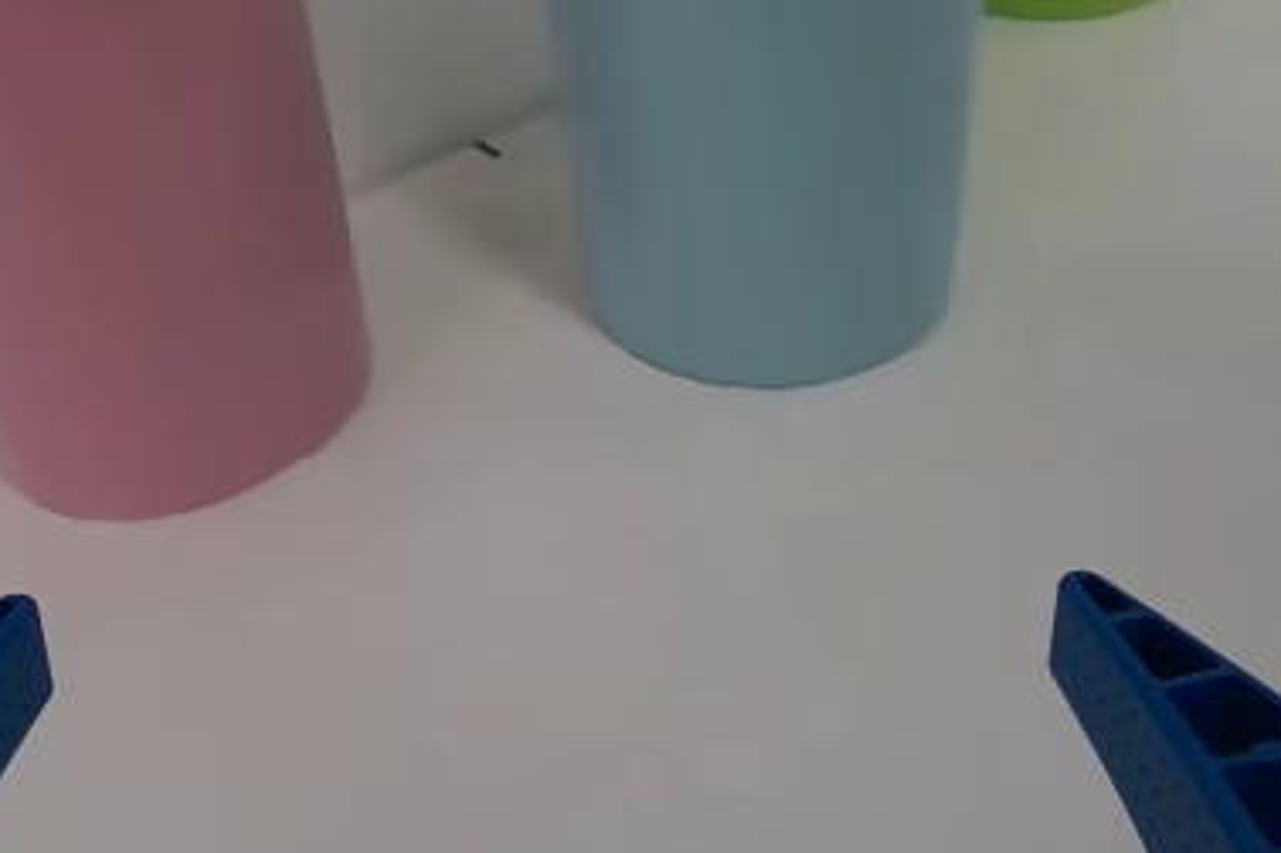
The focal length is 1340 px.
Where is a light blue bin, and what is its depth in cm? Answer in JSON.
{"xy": [762, 18], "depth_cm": 41.5}
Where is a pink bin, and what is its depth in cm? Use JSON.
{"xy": [73, 137], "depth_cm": 39.9}
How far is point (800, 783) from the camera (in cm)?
36.1
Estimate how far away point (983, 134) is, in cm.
63.6
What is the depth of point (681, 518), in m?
0.45
